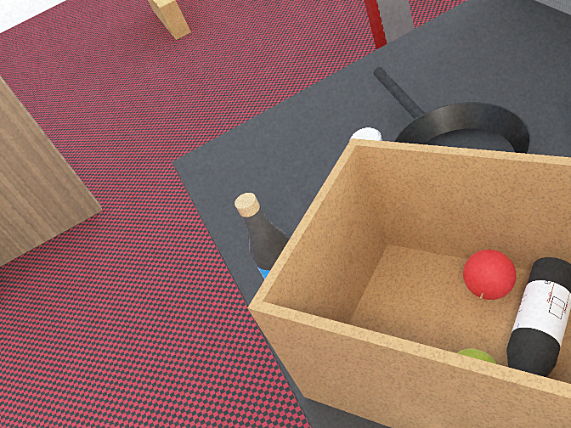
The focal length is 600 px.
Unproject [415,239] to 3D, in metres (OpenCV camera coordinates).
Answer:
(0.205, 0.041, 0.932)

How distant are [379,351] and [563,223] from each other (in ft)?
1.063

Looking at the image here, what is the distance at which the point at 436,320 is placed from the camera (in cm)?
85.0

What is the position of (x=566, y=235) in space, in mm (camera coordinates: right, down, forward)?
(368, 28, 768)

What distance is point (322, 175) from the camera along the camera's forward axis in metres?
1.156

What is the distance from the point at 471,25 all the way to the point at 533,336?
33.95 inches

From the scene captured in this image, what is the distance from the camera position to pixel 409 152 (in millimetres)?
793

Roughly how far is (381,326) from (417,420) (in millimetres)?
186

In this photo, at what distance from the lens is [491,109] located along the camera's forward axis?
3.511 feet

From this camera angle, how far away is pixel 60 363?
2.013 metres

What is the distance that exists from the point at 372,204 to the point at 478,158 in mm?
206

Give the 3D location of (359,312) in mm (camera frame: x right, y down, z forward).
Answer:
(113, 149, 904)

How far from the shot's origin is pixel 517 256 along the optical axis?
84.5 centimetres

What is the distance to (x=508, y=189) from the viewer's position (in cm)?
75.7

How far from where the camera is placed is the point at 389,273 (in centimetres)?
93.5

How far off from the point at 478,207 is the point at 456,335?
18.0cm

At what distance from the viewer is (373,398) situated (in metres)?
0.721
